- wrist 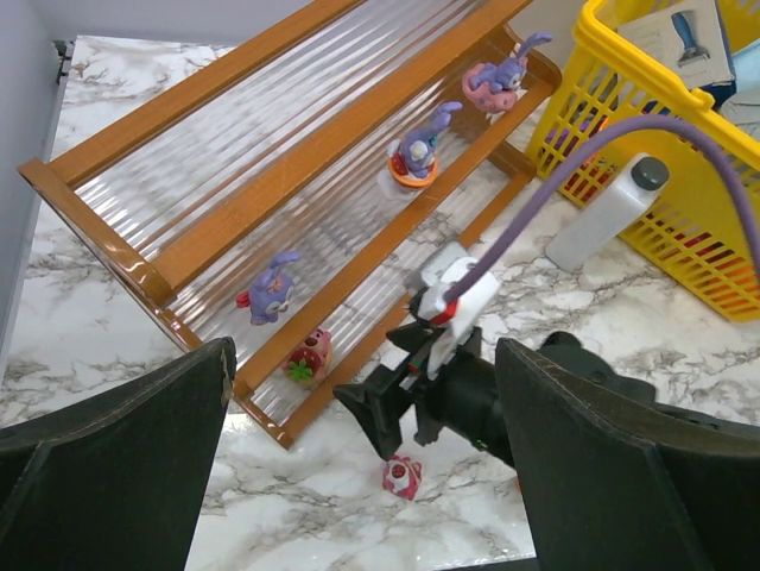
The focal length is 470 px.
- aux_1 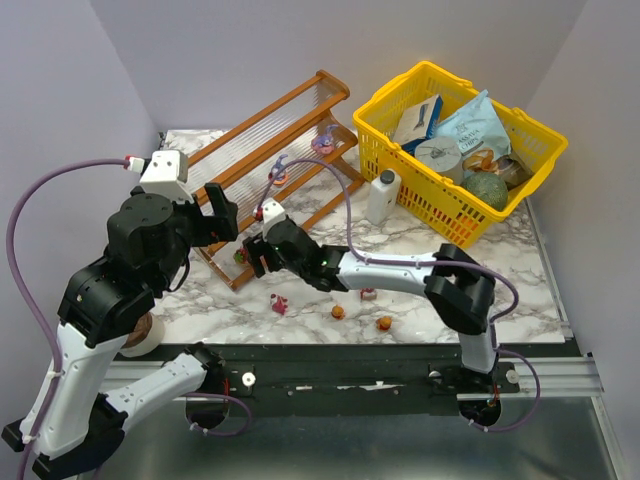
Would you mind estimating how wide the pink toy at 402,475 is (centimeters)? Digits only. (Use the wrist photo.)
4.1
